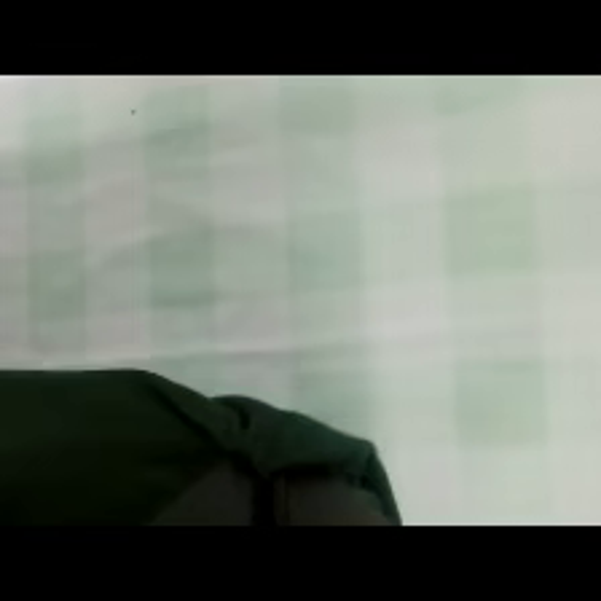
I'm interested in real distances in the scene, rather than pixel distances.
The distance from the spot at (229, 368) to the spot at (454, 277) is 12.2 cm.
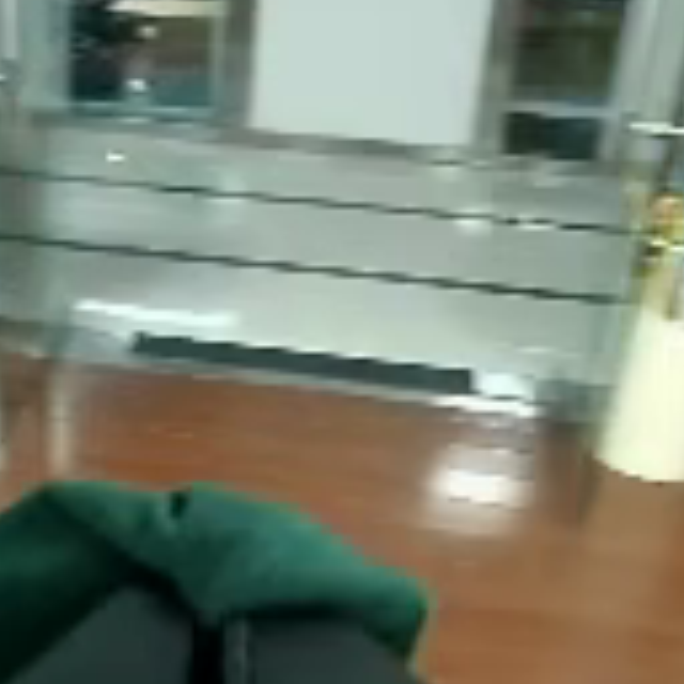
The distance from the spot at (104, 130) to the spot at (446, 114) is 67.5 cm.
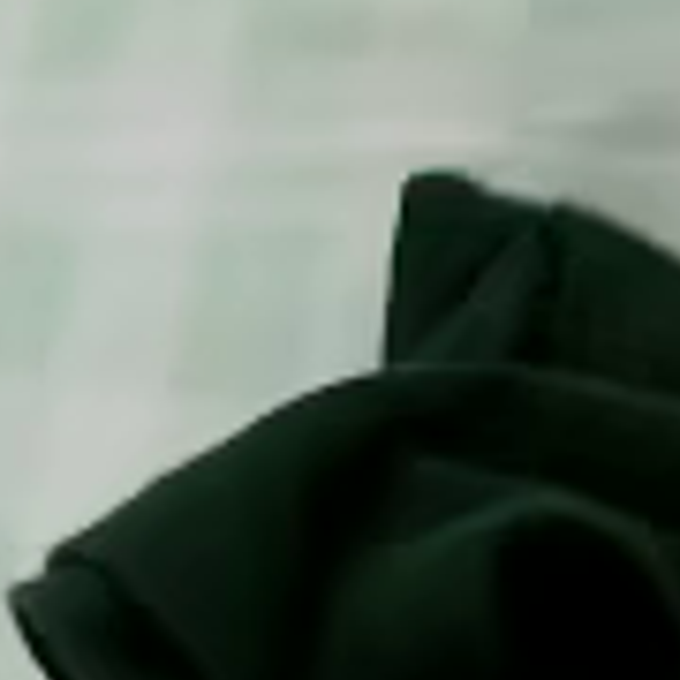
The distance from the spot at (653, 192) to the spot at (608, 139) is 1.6 cm.
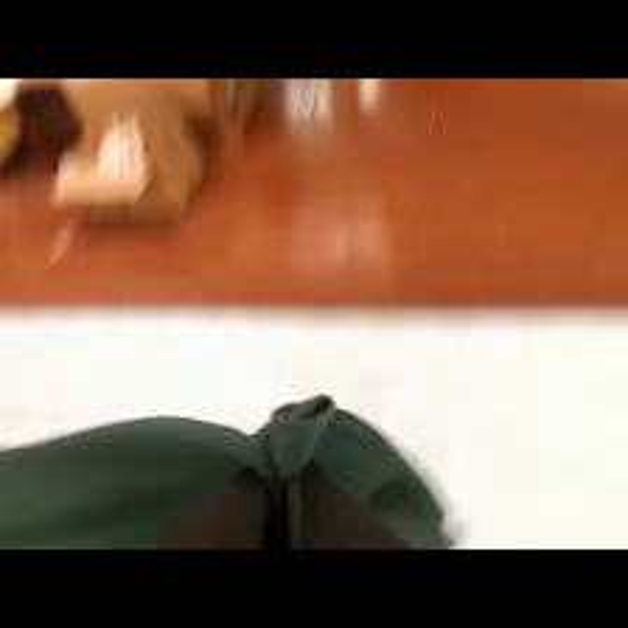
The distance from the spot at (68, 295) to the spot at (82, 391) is 19.4 cm.
